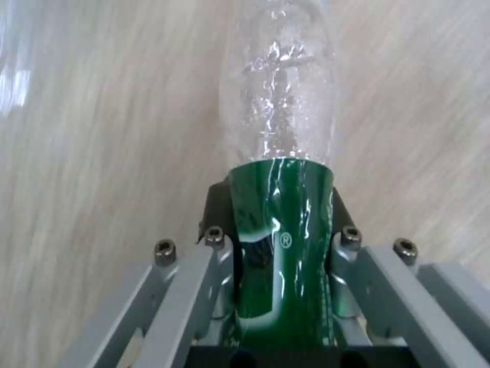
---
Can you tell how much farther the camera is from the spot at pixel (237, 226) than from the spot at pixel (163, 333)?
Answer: 0.04m.
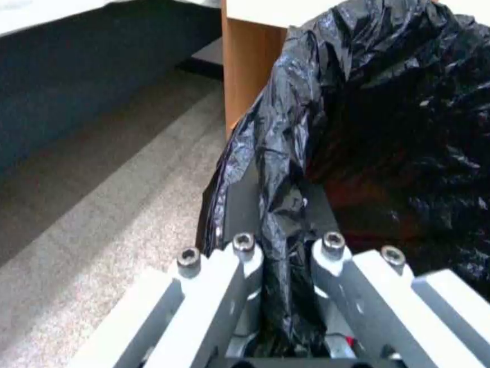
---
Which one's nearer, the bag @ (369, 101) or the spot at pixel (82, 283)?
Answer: The bag @ (369, 101).
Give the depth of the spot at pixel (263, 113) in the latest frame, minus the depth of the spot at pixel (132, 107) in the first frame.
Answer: -0.07m.
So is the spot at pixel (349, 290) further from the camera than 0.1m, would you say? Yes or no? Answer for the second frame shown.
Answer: No.
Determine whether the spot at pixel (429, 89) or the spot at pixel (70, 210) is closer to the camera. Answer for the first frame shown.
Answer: The spot at pixel (70, 210).
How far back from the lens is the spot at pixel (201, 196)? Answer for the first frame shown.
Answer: 0.19m.
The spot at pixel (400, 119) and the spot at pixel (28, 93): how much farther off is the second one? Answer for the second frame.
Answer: 0.22m.
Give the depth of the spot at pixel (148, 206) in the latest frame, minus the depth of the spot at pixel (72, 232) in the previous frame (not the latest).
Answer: 0.47m.
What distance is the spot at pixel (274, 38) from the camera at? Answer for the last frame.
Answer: 0.82m.
